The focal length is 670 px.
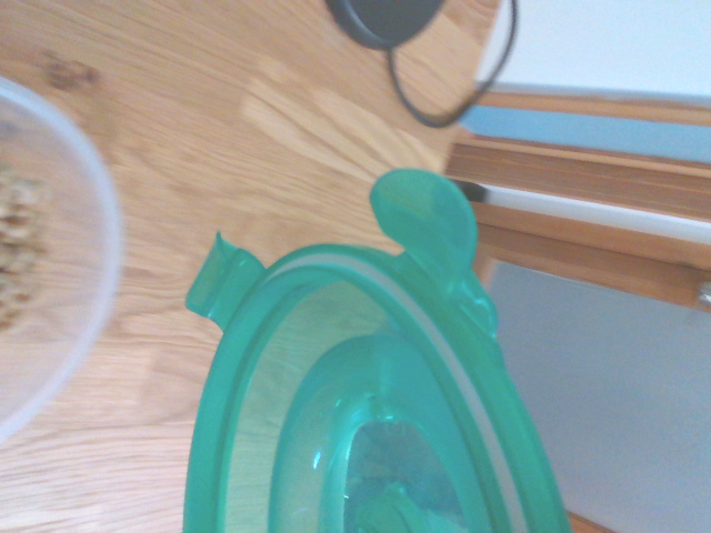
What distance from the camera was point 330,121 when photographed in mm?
489

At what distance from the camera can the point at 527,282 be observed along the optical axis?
203.6 centimetres

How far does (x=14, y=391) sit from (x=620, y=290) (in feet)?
5.76

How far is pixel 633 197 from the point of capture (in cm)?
166.0

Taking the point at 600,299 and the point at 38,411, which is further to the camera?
the point at 600,299

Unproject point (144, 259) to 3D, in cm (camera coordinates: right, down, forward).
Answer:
(-12.8, -0.1, 40.6)

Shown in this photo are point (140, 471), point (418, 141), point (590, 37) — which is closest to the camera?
point (140, 471)

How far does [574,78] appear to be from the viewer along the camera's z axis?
3.053 ft

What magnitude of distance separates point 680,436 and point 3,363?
160.8 centimetres

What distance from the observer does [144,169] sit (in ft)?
1.28

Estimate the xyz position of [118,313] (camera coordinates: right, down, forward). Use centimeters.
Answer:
(-14.2, 3.2, 40.3)

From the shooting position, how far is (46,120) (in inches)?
13.49

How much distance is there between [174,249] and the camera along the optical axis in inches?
16.55

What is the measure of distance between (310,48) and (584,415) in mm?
1544

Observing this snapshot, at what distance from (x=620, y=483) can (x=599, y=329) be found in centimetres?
40.5

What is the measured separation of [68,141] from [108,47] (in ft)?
0.18

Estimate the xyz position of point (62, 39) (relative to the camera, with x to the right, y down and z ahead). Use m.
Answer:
(-0.146, -0.110, 0.337)

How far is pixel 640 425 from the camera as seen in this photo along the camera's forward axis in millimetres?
1666

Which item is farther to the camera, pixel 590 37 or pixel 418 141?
pixel 590 37

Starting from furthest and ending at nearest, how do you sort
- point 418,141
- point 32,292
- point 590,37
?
point 590,37
point 418,141
point 32,292

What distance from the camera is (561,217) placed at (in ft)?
6.44

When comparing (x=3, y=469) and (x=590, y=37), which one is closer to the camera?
(x=3, y=469)

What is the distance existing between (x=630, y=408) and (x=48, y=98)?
1657mm
